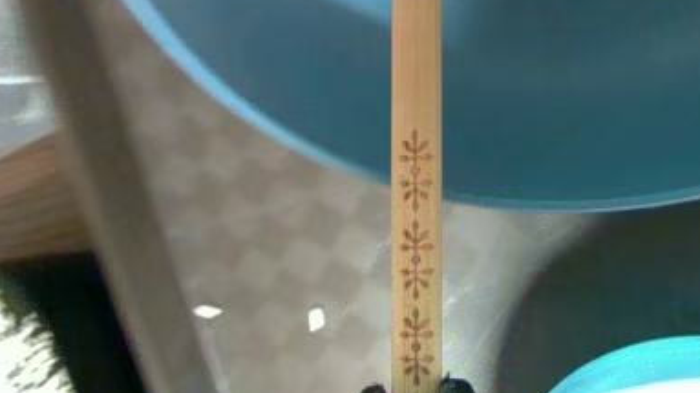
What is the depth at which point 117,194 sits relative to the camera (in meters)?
0.19

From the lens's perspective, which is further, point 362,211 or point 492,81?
point 362,211

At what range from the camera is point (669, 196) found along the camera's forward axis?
8.7 cm

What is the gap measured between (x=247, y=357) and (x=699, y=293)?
13.4cm

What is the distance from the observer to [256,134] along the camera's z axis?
17.7 centimetres

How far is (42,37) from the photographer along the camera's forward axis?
0.18 metres

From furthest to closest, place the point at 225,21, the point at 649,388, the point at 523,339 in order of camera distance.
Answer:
the point at 523,339 > the point at 225,21 > the point at 649,388

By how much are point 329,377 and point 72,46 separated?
0.13 meters

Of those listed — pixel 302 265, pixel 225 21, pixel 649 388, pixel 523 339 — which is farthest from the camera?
pixel 302 265

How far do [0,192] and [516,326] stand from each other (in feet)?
0.63

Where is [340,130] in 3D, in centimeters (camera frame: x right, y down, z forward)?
(-0.1, -1.3, 11.7)

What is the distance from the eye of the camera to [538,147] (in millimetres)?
109

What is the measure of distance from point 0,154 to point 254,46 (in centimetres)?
13.7

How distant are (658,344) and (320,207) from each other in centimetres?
9.6

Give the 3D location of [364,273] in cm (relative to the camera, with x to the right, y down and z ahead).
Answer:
(0.5, 2.2, 17.0)

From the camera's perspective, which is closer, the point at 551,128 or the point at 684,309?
the point at 551,128

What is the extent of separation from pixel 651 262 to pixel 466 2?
0.251ft

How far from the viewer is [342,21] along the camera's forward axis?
142mm

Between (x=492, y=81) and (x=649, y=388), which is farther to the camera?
(x=492, y=81)

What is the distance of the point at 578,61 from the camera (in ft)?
0.42

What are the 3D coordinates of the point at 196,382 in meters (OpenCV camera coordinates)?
(-0.050, 0.061, 0.197)

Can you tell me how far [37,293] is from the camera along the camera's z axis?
18.5 cm

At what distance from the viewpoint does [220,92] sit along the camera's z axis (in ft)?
0.39
